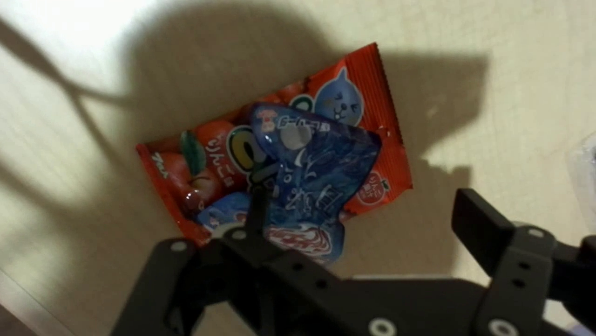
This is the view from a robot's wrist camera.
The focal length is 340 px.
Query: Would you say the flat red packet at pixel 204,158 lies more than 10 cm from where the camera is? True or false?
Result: true
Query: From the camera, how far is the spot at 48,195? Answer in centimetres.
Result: 18.8
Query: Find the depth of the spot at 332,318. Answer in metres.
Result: 0.073
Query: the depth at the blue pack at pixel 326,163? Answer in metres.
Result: 0.184
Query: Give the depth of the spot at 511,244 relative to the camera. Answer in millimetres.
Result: 113
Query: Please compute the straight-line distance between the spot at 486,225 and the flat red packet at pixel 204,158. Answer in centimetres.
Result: 14.0
